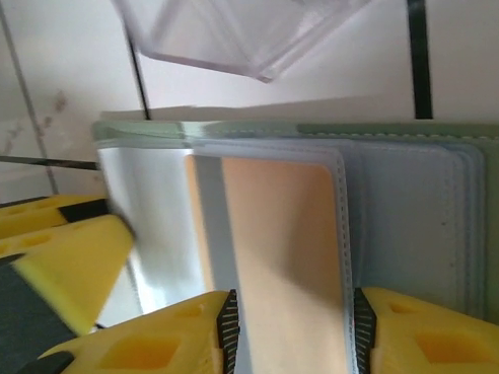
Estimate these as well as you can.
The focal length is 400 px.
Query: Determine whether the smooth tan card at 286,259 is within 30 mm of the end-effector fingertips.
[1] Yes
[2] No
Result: 1
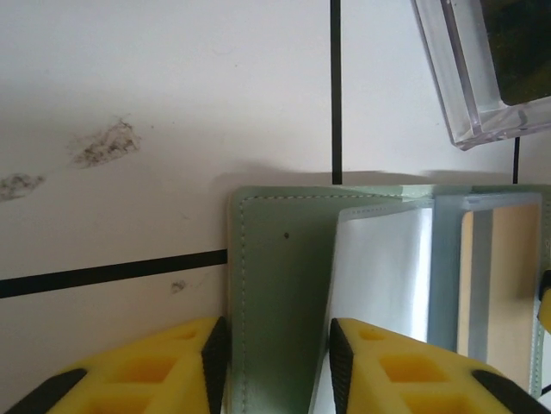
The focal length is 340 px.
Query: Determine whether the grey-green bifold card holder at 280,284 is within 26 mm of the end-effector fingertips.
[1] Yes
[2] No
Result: 1
